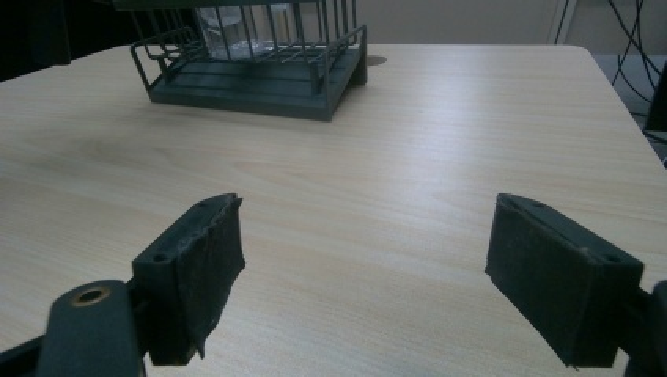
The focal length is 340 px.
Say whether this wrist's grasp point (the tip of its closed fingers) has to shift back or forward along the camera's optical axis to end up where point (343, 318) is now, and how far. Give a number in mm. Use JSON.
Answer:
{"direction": "forward", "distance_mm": 37}

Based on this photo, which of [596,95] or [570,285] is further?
[596,95]

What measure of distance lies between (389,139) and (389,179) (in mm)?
57

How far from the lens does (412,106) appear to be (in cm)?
31.8

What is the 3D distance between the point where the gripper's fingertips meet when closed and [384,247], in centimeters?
7.5

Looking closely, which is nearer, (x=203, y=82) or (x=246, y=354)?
(x=246, y=354)

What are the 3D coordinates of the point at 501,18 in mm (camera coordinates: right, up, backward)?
(701, 711, -1416)

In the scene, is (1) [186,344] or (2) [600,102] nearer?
(1) [186,344]

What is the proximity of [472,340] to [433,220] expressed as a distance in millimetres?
71

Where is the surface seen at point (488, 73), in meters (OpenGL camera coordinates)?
(0.169, 0.125, -0.369)

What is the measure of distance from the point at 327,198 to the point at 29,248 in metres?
0.181

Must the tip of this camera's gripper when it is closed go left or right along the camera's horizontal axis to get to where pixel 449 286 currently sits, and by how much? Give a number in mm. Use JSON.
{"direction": "right", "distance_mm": 45}

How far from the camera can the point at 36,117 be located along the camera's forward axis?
0.377 meters

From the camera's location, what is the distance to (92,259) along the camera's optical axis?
191 mm

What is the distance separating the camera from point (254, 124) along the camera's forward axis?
1.028 ft

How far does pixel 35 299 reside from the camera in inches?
6.77

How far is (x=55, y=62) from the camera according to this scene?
0.263 metres

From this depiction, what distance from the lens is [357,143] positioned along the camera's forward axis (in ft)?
0.889

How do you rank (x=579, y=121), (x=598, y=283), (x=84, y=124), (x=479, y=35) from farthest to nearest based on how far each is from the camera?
(x=479, y=35) > (x=84, y=124) > (x=579, y=121) > (x=598, y=283)

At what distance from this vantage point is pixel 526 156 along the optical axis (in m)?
0.236

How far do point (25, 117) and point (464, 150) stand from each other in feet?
1.515

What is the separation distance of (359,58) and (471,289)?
27.4 cm

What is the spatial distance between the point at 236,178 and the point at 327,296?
123 mm

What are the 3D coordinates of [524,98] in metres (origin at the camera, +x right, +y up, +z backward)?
(0.175, 0.082, -0.311)

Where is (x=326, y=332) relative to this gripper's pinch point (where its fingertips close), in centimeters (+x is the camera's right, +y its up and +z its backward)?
(-1.2, -5.5, -3.3)

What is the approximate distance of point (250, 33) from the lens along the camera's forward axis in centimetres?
37.5

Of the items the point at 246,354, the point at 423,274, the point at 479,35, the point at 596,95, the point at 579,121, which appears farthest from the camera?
the point at 479,35
